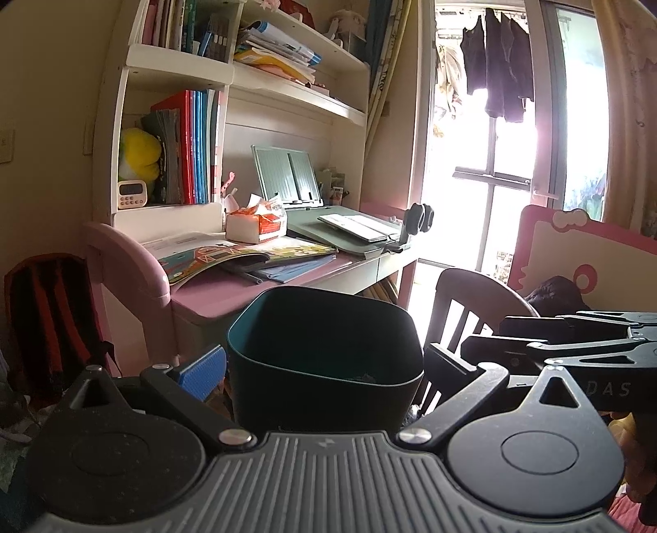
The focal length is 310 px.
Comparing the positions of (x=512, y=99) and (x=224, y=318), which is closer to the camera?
(x=224, y=318)

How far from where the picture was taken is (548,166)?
1.040 metres

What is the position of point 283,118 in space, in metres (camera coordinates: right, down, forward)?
(-0.162, -0.613, 1.111)

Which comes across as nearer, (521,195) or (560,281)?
(560,281)

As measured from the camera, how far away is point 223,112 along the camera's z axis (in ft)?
2.253

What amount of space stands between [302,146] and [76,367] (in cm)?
117.3

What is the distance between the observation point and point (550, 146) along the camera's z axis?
1009mm

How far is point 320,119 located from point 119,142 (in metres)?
0.992

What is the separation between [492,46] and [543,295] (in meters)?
1.541

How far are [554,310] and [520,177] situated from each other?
213.0cm

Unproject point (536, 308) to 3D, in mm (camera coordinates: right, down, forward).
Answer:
(686, 115, 821)

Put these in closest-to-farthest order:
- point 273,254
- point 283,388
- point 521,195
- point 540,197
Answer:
point 283,388
point 273,254
point 540,197
point 521,195

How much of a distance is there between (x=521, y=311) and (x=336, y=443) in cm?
45.8

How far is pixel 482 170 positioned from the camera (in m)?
2.525

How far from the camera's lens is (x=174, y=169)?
0.645 m

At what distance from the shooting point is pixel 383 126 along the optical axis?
133.9 cm

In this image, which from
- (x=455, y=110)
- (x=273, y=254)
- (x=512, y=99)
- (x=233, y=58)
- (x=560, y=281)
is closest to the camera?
(x=273, y=254)

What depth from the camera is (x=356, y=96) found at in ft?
4.194

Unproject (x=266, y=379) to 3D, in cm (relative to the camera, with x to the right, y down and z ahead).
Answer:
(-5.7, 10.3, 28.3)

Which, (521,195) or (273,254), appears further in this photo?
(521,195)

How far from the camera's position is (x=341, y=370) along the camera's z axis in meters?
0.501

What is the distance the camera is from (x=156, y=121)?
59.7 cm

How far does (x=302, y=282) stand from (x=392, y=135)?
1.107 m
